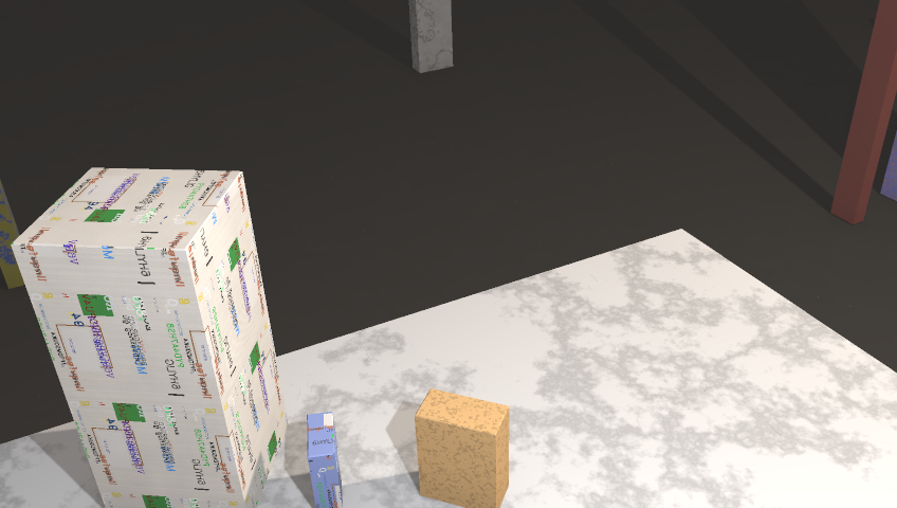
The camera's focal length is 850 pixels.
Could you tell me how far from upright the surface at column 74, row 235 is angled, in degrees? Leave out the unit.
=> 90
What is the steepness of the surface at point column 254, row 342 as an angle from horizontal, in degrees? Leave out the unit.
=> 90
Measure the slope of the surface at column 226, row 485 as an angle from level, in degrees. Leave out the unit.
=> 90
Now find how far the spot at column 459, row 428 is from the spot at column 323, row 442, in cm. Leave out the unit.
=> 9.6
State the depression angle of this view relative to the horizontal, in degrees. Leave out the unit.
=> 32
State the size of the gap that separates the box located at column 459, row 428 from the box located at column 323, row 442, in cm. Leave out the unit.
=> 5.6
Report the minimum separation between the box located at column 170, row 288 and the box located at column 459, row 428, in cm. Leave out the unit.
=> 11.6
